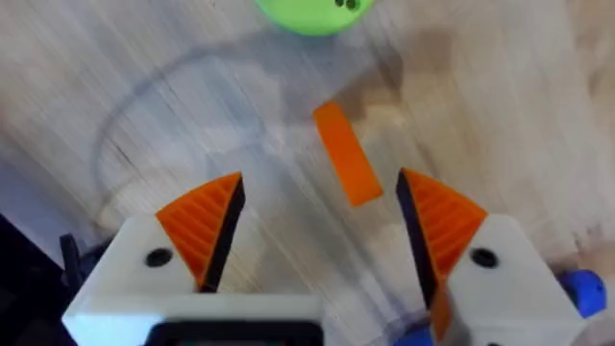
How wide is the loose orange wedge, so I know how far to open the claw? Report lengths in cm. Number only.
1.9

